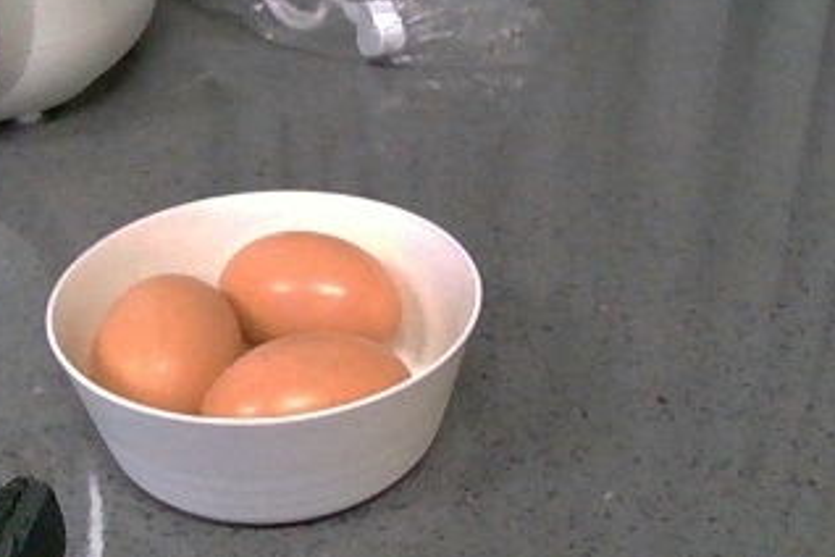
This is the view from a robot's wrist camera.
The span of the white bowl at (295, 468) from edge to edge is 10.7 cm.
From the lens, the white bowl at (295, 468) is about 25.0 cm away.
